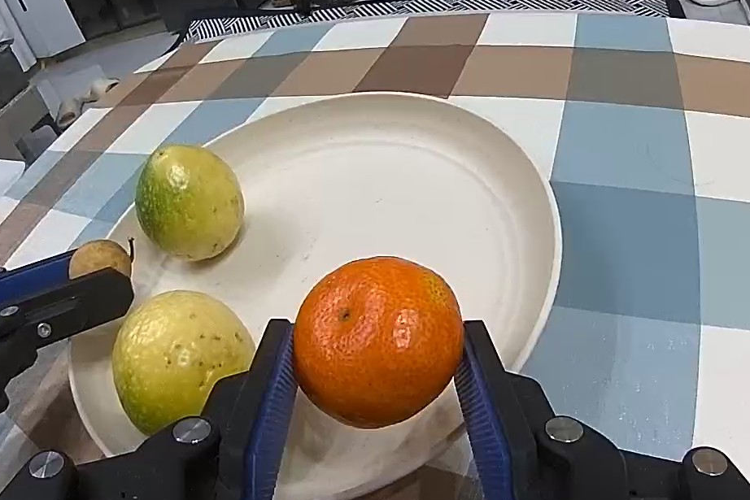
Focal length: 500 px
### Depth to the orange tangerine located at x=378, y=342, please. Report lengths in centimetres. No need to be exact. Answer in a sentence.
From where the picture was taken, the orange tangerine located at x=378, y=342 is about 11 centimetres away.

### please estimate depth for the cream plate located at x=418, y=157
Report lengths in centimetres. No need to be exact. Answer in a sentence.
The cream plate located at x=418, y=157 lies at roughly 23 centimetres from the camera.

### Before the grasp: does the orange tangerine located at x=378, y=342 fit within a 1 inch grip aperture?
no

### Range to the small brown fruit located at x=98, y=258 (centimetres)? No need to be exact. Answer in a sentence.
The camera sees the small brown fruit located at x=98, y=258 at a depth of 18 centimetres.

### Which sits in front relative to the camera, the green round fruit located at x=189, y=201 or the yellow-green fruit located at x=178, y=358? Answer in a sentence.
Comparing the green round fruit located at x=189, y=201 with the yellow-green fruit located at x=178, y=358, the nearer to the camera is the yellow-green fruit.

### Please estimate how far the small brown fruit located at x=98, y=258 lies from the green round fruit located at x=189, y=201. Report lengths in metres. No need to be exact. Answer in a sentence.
The straight-line distance between the small brown fruit located at x=98, y=258 and the green round fruit located at x=189, y=201 is 0.04 metres.

